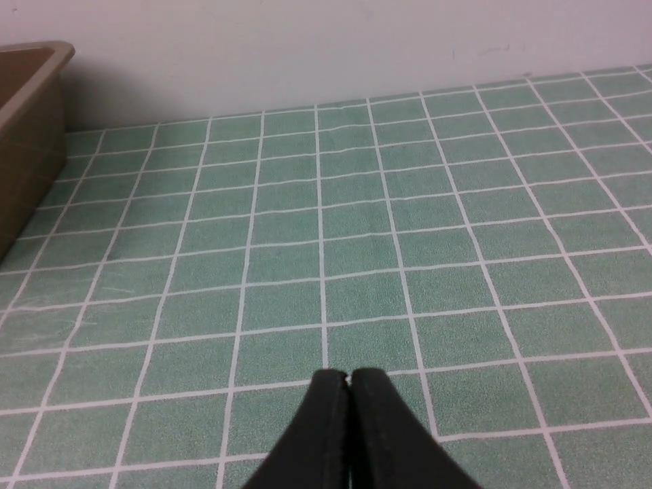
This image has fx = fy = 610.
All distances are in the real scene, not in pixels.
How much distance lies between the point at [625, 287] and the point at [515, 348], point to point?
3.1 inches

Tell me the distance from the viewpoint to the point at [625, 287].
13.4 inches

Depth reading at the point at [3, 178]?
16.2 inches

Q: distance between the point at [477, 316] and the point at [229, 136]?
11.7 inches

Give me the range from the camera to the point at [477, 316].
13.1 inches

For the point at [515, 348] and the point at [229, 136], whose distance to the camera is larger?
the point at [229, 136]

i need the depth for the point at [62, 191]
19.2 inches

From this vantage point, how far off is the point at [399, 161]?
18.7 inches

